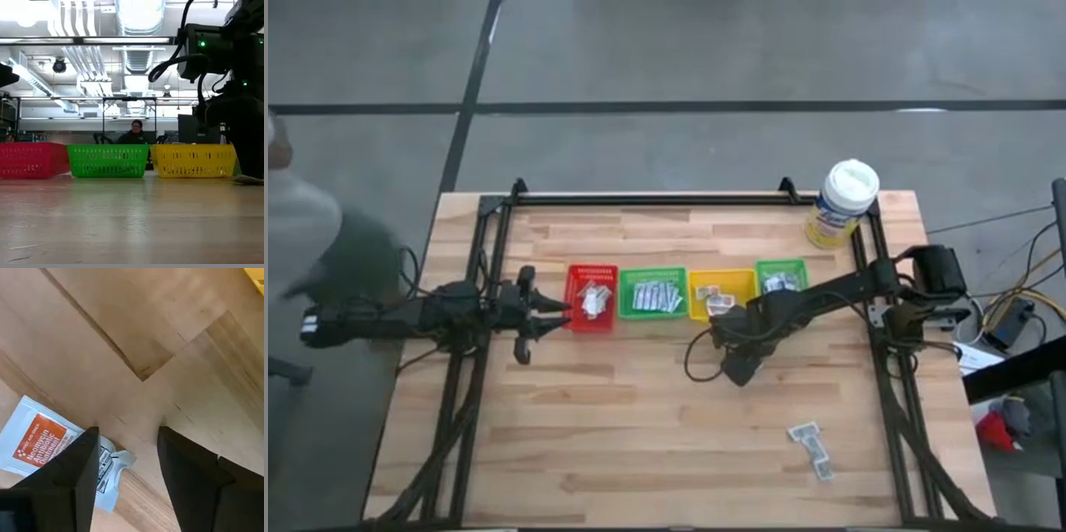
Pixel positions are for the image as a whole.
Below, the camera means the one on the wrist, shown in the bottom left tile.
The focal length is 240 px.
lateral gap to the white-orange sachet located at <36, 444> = left by 4 centimeters
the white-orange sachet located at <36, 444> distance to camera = 11 centimeters
